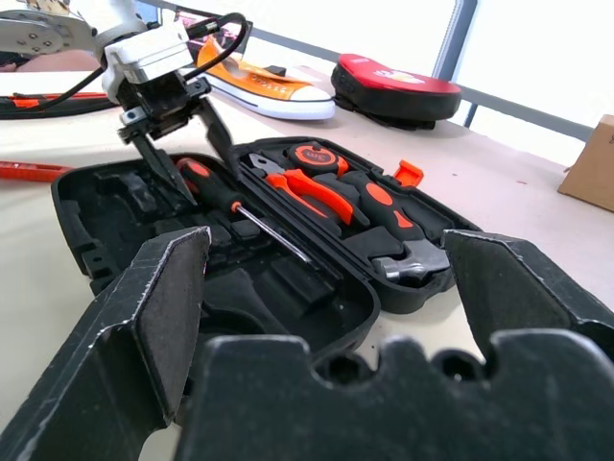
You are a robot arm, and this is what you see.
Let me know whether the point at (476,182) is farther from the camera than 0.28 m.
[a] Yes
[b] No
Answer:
[a]
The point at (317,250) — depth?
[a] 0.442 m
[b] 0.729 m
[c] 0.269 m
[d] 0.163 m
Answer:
[c]
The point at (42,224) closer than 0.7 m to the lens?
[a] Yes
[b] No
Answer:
[a]
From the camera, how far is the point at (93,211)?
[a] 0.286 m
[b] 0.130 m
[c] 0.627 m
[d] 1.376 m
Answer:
[a]
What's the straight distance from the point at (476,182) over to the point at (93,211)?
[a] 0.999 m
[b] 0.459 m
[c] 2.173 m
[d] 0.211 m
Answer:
[b]
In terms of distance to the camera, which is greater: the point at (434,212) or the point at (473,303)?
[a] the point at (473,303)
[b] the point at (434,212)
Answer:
[b]
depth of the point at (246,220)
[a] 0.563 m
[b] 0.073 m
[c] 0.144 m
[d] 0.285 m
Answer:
[d]
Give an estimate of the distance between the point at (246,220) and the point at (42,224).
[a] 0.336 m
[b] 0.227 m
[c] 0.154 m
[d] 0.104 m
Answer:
[c]
